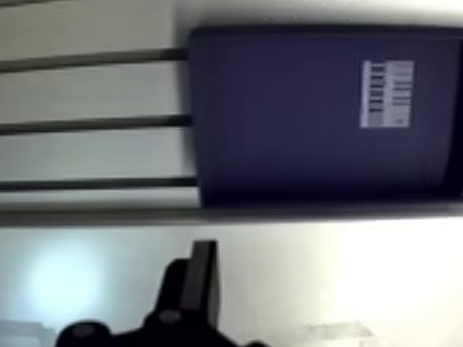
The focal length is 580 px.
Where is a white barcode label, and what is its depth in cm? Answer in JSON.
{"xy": [387, 75], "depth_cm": 39.1}
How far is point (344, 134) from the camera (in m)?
0.413
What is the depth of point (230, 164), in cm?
42.2
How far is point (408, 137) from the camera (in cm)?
41.4
